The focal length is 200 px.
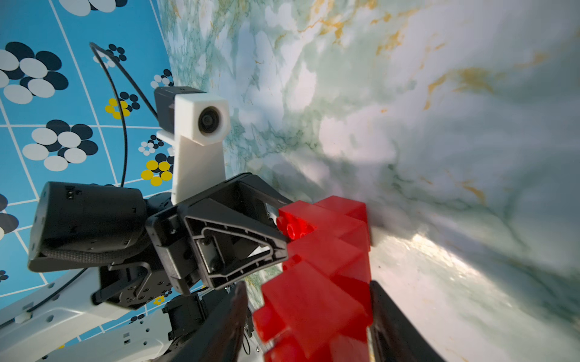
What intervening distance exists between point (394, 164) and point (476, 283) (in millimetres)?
60

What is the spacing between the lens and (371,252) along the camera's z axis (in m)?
0.13

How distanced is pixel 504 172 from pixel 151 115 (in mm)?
687

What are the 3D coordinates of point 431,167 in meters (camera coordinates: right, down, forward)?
(0.060, -0.004, 0.093)

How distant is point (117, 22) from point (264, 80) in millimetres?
562

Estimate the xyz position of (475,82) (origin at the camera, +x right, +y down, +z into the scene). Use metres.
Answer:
(0.065, -0.033, 0.076)

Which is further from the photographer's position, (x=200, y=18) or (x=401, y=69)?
(x=200, y=18)

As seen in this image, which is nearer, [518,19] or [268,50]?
[518,19]

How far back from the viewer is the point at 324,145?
0.14 meters

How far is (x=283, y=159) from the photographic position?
0.607ft

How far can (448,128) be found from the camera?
8.5 centimetres

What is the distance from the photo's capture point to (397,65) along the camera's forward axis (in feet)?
0.31

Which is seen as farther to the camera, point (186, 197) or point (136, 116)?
point (136, 116)

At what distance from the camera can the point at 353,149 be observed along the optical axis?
124mm

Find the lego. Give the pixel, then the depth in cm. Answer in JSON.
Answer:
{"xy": [317, 301], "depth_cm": 7.2}

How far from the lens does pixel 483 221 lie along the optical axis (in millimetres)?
83

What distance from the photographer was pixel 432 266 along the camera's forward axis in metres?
0.10
